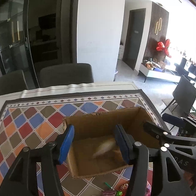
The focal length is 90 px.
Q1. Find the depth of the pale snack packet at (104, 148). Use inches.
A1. 11.4

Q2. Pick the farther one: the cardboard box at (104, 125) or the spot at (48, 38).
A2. spot at (48, 38)

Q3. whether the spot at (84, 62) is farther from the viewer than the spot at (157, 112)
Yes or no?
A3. yes

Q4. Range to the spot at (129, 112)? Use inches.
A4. 10.3

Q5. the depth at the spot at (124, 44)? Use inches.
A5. 114.2

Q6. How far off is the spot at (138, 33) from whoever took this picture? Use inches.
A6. 84.1

